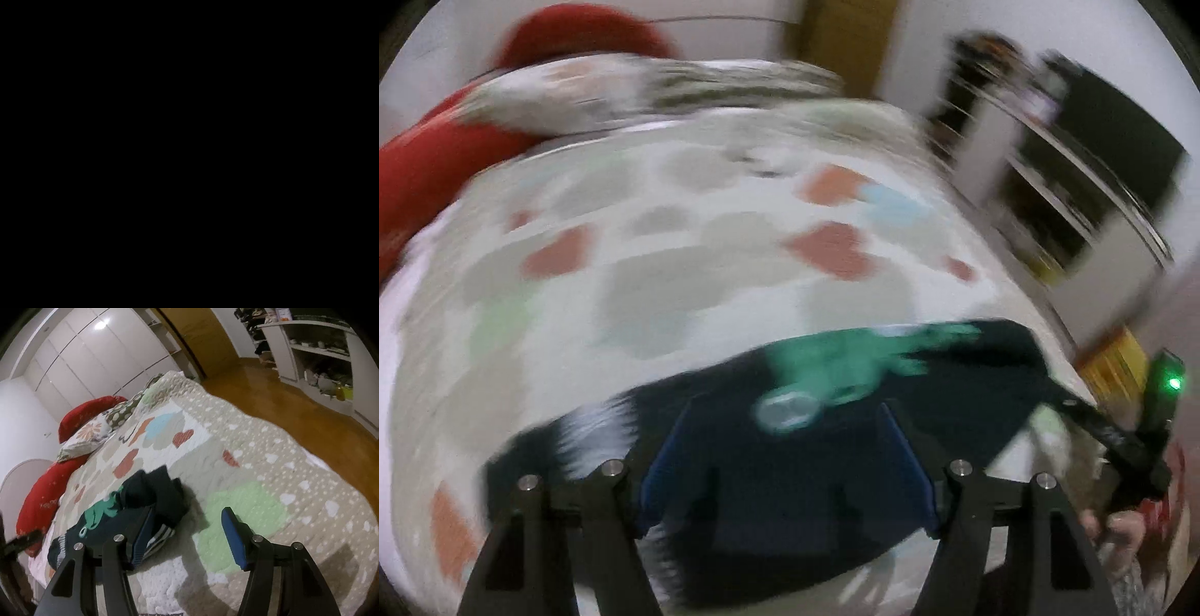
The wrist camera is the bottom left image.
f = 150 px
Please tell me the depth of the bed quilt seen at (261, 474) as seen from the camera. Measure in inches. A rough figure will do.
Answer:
6 inches
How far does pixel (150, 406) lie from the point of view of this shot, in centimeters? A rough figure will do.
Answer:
51 centimeters
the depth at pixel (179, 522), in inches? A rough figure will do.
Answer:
6 inches
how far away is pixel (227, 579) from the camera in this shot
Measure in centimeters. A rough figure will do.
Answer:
9 centimeters
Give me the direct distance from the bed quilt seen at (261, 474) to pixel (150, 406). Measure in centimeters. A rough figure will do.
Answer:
49 centimeters
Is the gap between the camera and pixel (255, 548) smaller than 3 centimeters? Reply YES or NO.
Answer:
NO
